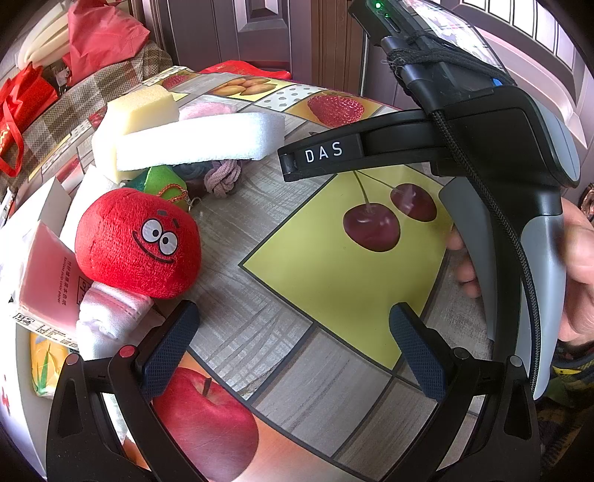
i need the depth for the surface at [192, 388]
Answer:
Around 8.9 centimetres.
Between the surface at [278, 298] and the surface at [192, 388], how far is it?
Answer:
Estimated: 6.7 centimetres.
Which is nearer in depth, the surface at [342, 53] or the surface at [304, 204]?
Answer:
The surface at [304, 204] is nearer the lens.
If I'm looking through this camera, how far away is the surface at [278, 298]?
Answer:
11.7 centimetres from the camera.
Any idea how far the surface at [342, 53] is from the surface at [389, 88]?
Answer:
It comes to 16.2 centimetres.
does the camera sit more than 4 centimetres from the surface at [372, 340]
(yes/no)
Answer:
Yes.
depth from camera for the surface at [389, 88]
Answer:
The depth is 42.1 centimetres.
